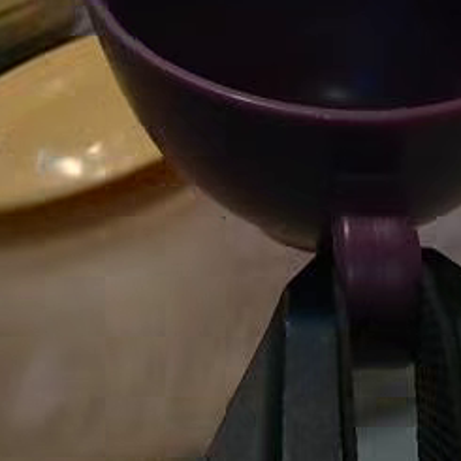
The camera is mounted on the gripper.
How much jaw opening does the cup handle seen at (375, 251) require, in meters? 0.010 m
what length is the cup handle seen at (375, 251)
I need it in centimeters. 1.9 cm
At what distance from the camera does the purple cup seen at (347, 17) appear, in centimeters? 16.3 cm
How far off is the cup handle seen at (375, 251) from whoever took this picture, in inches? 3.8 in
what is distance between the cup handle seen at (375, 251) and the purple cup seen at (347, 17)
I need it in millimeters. 80 mm
